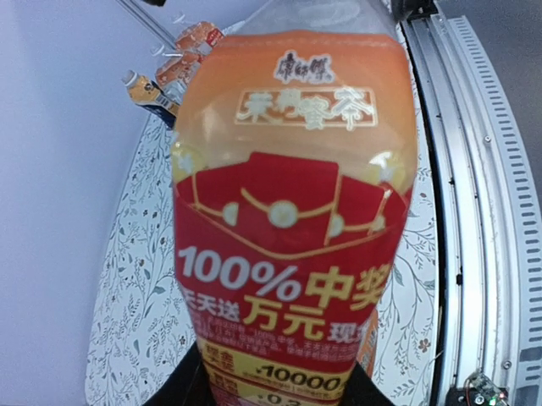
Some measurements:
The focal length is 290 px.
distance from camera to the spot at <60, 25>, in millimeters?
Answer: 548
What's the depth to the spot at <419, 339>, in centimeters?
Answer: 26.6
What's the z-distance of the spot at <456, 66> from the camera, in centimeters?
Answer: 35.8
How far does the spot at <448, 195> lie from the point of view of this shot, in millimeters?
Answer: 309
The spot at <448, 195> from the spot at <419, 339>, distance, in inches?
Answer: 6.9
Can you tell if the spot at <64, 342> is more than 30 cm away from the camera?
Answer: Yes.
